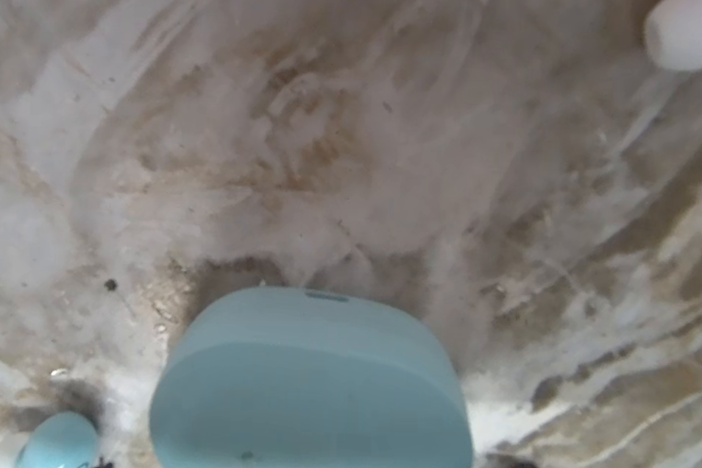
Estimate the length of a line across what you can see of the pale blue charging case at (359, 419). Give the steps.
Physical size ≈ 5.6 cm
Endpoints: (156, 390), (470, 436)
Apparent size = √((470 - 156)² + (436 - 390)²) = 317 px
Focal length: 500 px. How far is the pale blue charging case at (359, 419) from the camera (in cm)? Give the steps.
Distance from the camera = focal length · physical size / apparent size = 500 · 5.6 / 317 = 8.8 cm
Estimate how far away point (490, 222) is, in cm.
9.8
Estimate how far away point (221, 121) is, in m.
0.096
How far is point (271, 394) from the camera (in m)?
0.086
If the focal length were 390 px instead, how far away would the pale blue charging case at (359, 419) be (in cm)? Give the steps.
Distance from the camera = focal length · physical size / apparent size = 390 · 5.6 / 317 = 6.9 cm
